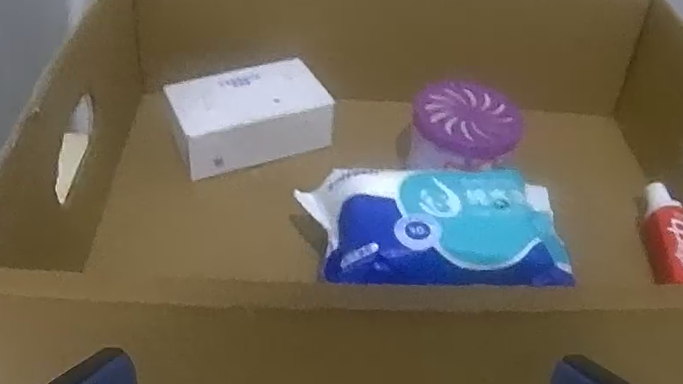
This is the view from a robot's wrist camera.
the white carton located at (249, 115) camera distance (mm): 368
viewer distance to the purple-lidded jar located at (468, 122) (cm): 35
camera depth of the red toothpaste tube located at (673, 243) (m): 0.34
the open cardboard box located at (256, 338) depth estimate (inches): 8
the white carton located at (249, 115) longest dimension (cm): 9
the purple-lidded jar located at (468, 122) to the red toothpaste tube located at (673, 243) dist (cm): 14
